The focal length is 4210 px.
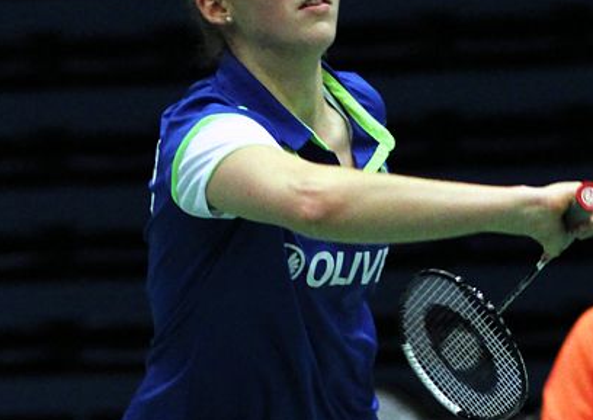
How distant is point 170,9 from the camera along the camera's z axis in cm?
1831

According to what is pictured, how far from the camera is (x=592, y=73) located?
57.7 feet

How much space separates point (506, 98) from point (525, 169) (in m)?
0.32

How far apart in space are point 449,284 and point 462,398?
0.16 meters

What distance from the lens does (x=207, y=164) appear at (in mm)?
4851

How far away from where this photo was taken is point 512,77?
700 inches

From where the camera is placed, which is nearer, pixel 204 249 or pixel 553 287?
pixel 204 249

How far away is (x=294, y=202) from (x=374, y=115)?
116 centimetres

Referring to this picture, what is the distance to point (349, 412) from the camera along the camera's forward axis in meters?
5.37

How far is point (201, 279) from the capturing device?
5150mm

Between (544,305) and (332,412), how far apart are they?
497 inches

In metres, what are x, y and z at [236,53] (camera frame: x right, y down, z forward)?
(-0.08, -0.20, 5.40)

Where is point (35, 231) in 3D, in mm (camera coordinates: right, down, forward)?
(-1120, 94, 18138)

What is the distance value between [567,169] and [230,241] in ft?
40.7

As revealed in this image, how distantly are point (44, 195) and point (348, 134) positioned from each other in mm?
12857

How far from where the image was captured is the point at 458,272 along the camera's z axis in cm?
1711

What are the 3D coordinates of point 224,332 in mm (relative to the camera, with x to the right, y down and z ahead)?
(-88, 149, 5148)

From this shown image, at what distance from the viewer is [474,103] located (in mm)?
17869

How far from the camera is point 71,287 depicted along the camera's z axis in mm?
18286
